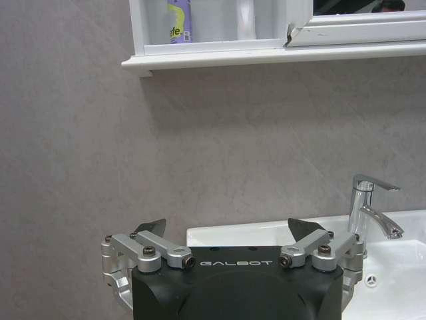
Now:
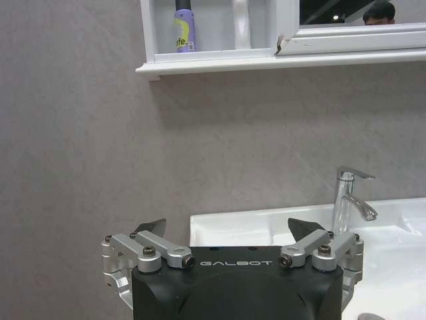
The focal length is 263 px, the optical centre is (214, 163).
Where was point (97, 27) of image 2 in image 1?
[80, 15]
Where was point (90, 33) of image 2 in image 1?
[73, 22]
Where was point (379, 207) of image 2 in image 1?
[400, 220]
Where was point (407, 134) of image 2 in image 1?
out of view
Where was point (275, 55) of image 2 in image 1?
[285, 46]
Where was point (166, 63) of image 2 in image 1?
[158, 55]
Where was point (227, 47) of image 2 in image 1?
[229, 37]
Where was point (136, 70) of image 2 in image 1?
[123, 63]
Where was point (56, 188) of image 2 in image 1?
[37, 198]
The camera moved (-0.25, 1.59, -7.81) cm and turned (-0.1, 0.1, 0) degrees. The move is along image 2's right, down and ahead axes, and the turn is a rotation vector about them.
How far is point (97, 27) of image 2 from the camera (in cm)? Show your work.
Match in image 1: (80, 15)
Lens distortion: small
Without the rotation = (80, 15) rotated by (0.1, -0.1, 0) degrees = (79, 14)
Disparity in x = 79 − 97 = -18 px
Pixels from centre = 79 − 214 = -135 px
Depth = (focal length × move right − pixels from centre × move ahead) / disparity = (263 × (-0.25) − (-135) × (-7.81)) / (-18) = (-65.75 − 1054.35) / (-18) = -1120.1 / (-18) = 62.2 cm
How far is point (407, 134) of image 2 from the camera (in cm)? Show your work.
Match in image 1: out of view, so can't triangulate
Depth ≈ 71.4 cm
